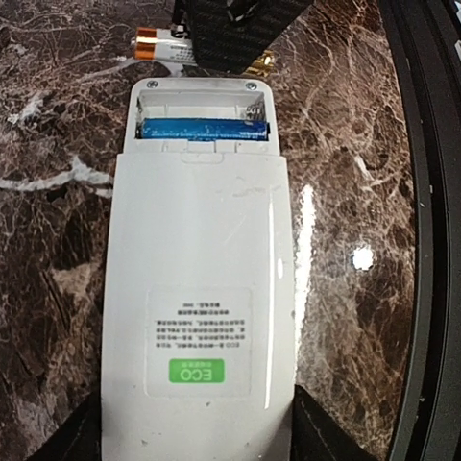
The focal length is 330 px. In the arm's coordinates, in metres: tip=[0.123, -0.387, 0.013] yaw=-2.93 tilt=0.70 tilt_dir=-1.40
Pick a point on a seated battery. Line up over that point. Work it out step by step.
Seated battery: pixel (202, 128)
Spot straight below the gripper: (196, 406)
Error right in the image ≈ 0.003 m
Error up in the image ≈ 0.089 m
Image right, in the arm's axes = (cos(yaw), sin(yaw)) = (cos(-2.93), sin(-2.93)) = (-0.978, -0.210)
Image up, in the arm's axes = (-sin(yaw), cos(yaw)) = (0.210, -0.978)
Move = error right · image right + error up · image up = 0.003 · (-0.978, -0.210) + 0.089 · (0.210, -0.978) = (0.016, -0.088) m
New position = tip + move = (0.123, -0.387) + (0.016, -0.088) = (0.139, -0.475) m
Length of the move = √(0.016² + (-0.088)²) = 0.089 m
Lined up already (within 0.02 m)? 0.089 ≥ 0.02, so no
